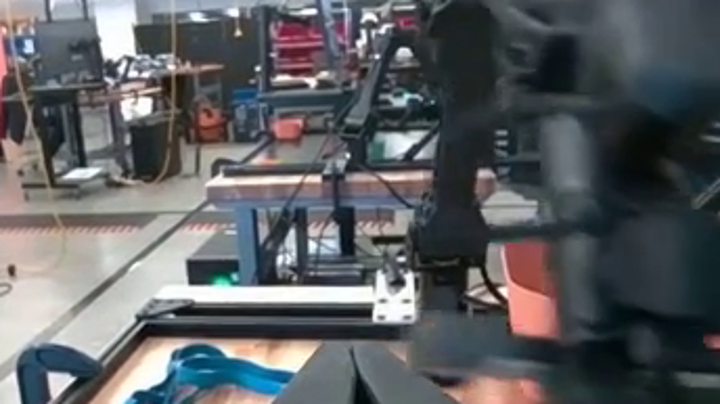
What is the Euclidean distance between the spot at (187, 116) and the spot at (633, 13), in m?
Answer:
Roughly 5.7m in a straight line.
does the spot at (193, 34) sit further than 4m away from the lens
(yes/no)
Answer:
yes
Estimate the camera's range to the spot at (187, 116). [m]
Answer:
It's roughly 5.7m from the lens.
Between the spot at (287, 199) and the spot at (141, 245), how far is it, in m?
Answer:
Roughly 2.8m in a straight line.
